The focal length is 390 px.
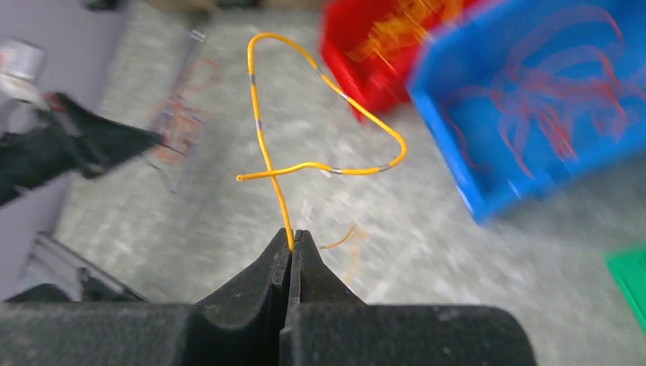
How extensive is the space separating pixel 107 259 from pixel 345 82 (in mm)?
489

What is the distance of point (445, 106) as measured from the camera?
42.8cm

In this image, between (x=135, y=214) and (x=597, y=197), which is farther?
(x=135, y=214)

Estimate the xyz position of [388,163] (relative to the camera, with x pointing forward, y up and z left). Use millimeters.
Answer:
(450, 23, -75)

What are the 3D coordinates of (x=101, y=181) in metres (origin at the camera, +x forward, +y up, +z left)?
(0.677, 0.003, 0.394)

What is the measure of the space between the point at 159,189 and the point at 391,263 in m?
0.387

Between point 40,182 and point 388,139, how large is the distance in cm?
38.0

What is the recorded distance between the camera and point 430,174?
1.397ft

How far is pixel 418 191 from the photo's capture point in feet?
1.404

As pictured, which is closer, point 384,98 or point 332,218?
point 384,98

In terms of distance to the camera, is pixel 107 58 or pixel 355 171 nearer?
pixel 355 171

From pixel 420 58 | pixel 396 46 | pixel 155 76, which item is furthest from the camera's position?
pixel 155 76

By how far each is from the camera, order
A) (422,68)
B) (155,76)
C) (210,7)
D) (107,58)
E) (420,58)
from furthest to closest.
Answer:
(107,58)
(155,76)
(210,7)
(420,58)
(422,68)

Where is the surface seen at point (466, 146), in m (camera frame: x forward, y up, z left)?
(0.412, 0.038, -0.149)

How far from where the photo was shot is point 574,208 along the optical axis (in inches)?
14.29

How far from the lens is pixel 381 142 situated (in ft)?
1.504

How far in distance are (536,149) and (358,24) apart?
0.789 ft

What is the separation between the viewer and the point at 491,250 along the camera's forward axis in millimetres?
386

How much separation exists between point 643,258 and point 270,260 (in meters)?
0.315

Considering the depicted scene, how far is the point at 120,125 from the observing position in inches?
17.64

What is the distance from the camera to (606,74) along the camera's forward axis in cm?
36.9

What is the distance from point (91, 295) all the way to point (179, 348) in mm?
701

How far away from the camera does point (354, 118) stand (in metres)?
0.480
